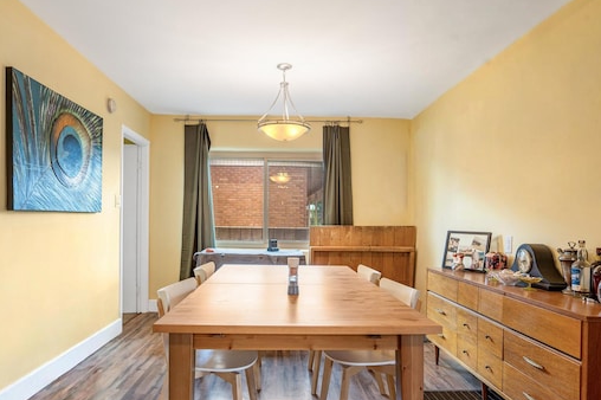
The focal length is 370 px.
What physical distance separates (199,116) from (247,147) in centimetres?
74

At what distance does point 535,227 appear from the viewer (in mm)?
2552

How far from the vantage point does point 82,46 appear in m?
3.02

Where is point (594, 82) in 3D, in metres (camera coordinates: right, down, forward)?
(1.64, -0.65, 2.13)

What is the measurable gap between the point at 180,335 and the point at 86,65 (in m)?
2.83

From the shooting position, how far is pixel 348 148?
492cm

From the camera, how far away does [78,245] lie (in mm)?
3108

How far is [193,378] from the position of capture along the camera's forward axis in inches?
59.3

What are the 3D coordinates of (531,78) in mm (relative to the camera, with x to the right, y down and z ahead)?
(1616, -842, 2661)

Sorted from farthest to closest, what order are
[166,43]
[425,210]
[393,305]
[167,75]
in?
[425,210]
[167,75]
[166,43]
[393,305]

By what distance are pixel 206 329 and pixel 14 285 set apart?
5.74 feet

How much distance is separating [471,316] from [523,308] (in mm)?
557

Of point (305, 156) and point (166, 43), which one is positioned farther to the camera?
point (305, 156)

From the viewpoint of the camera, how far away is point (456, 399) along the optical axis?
2.50 metres

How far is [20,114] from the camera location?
2350 millimetres

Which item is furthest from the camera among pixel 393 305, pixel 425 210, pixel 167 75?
pixel 425 210

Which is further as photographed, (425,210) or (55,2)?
(425,210)

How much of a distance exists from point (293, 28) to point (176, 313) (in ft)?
6.84

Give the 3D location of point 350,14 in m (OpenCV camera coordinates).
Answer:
(0.33, -1.22, 2.53)

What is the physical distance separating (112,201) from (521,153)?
12.0 feet

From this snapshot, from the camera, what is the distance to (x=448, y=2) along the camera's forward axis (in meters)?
2.40

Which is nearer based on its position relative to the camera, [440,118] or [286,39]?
[286,39]

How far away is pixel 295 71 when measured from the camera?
3459mm
